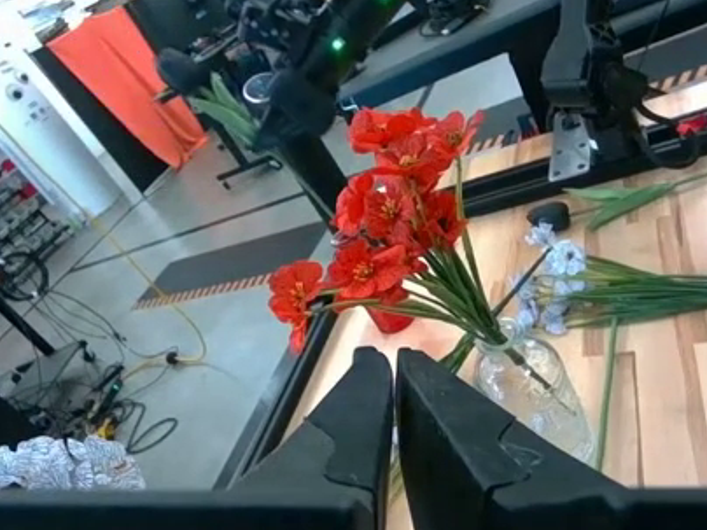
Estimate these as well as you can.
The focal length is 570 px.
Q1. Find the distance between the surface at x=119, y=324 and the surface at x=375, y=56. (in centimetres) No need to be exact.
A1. 297

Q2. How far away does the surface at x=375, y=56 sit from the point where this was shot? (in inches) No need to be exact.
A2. 46

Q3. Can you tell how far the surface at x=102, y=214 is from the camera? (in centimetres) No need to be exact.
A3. 594

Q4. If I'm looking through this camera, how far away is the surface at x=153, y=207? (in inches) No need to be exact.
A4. 213

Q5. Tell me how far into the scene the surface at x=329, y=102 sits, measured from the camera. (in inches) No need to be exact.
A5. 19

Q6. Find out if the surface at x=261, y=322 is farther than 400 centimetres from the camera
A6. no

